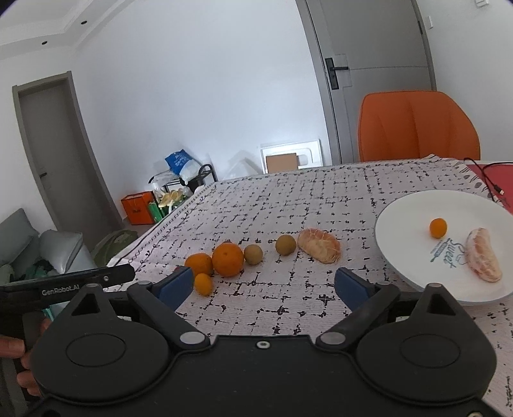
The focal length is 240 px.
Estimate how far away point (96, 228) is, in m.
2.266
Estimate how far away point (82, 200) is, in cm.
209.6
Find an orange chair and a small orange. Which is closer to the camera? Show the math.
Orange chair: at (416, 127), depth ≈ 67.4 cm
Small orange: at (204, 285), depth ≈ 27.4 cm
Depths: 27.4 < 67.4
Closer to the camera: small orange
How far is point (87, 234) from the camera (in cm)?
213.8
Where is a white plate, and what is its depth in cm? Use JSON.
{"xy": [413, 211], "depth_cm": 27.6}
